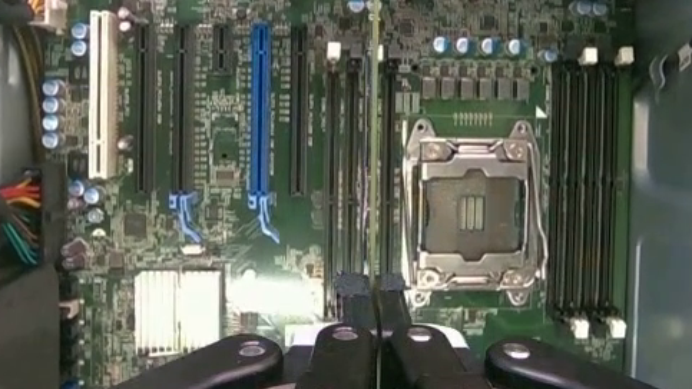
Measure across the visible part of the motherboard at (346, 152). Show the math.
Real size ≈ 30.5 cm
Opposite edges: (69, 166), (626, 139)
Size in pixels = √((626 − 69)² + (166 − 139)²) = 558 px
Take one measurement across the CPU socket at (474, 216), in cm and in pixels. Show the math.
Real size ≈ 8.3 cm
Opposite edges: (474, 139), (474, 289)
Size in pixels = 289 − 139 = 150 px
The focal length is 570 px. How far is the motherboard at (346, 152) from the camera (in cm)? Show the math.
Depth = focal length × real size ÷ size in pixels = 570 × 30.5 ÷ 558 = 31.2 cm
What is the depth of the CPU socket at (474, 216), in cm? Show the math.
Depth = focal length × real size ÷ size in pixels = 570 × 8.3 ÷ 150 = 31.5 cm
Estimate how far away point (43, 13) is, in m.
0.276
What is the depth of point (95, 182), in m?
0.302
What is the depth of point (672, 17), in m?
0.285
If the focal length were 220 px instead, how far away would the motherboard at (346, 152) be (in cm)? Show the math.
Depth = focal length × real size ÷ size in pixels = 220 × 30.5 ÷ 558 = 12.0 cm
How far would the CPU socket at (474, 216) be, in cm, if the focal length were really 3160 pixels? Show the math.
Depth = focal length × real size ÷ size in pixels = 3160 × 8.3 ÷ 150 = 174.9 cm
